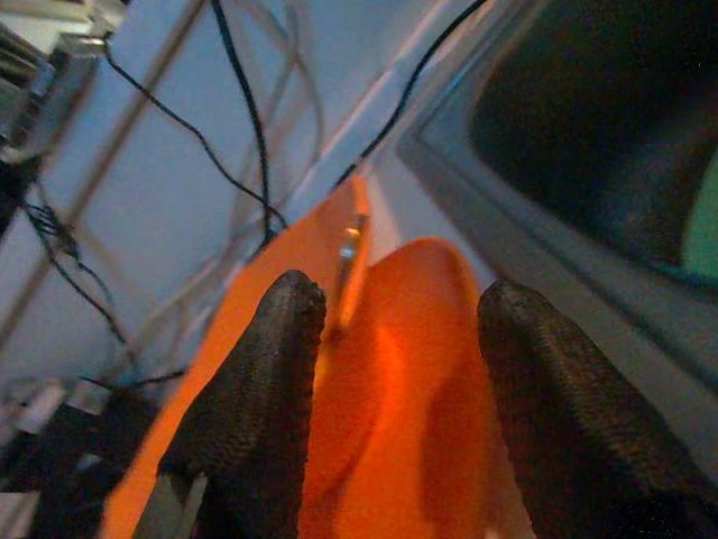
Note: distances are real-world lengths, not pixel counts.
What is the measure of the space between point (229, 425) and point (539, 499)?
0.164 feet

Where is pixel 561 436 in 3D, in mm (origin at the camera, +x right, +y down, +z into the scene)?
(28, 23, 66)

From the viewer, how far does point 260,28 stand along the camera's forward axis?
38.4 cm

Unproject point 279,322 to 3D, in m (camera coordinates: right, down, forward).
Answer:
(-0.015, 0.008, 0.081)

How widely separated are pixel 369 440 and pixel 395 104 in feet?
1.105

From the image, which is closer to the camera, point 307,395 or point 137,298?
point 307,395

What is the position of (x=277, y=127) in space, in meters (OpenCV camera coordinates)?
(-0.084, -0.143, 0.433)

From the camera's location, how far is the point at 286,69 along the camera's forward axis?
406 mm

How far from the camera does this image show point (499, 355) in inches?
3.50

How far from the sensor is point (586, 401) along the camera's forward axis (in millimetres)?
63

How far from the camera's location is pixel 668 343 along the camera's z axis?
0.107m

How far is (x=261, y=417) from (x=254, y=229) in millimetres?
425

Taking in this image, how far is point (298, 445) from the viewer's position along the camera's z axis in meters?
0.075

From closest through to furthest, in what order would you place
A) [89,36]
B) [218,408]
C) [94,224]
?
[218,408]
[89,36]
[94,224]

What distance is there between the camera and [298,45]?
39.9 centimetres

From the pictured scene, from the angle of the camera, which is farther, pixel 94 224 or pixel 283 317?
pixel 94 224

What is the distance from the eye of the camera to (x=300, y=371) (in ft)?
0.254

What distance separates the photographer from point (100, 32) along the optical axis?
37.6cm

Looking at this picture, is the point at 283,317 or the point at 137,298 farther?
the point at 137,298

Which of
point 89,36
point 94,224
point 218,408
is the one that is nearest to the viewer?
point 218,408

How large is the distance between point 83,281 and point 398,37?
406 millimetres

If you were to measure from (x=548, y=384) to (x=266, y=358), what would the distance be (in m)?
0.044

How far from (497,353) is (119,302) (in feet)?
1.685
